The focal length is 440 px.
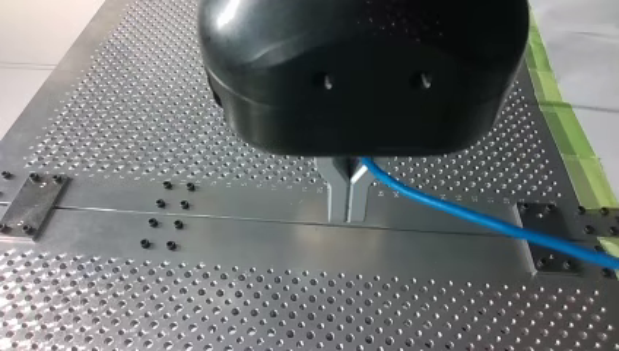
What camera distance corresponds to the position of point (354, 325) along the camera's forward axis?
0.458 meters

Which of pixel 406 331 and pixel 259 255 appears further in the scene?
pixel 259 255

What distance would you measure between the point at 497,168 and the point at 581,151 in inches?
5.32

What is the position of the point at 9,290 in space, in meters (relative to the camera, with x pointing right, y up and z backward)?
(-0.327, -0.108, -0.476)

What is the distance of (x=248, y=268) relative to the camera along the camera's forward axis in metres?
0.499

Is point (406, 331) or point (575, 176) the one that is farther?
point (575, 176)

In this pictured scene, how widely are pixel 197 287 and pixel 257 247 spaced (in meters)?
0.079

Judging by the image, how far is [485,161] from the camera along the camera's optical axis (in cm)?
61.5

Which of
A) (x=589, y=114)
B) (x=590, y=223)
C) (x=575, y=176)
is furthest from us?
(x=589, y=114)

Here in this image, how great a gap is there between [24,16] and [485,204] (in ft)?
2.965

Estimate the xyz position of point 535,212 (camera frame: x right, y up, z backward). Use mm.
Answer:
(274, -29, -554)

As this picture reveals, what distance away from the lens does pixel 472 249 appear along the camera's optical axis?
0.522m

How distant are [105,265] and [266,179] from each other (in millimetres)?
216

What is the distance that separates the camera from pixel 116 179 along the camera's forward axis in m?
0.582

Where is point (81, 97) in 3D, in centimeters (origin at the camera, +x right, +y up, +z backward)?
(-36.1, 14.2, -68.9)

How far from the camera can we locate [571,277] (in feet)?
1.639

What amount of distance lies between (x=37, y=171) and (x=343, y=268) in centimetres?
42.2

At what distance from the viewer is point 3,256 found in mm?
503

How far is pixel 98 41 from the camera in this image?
0.791 meters

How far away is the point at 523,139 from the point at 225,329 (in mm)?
489

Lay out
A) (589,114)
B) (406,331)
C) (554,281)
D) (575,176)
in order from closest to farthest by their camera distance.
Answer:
(406,331) < (554,281) < (575,176) < (589,114)

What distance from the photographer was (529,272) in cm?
50.4

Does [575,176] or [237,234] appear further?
[575,176]
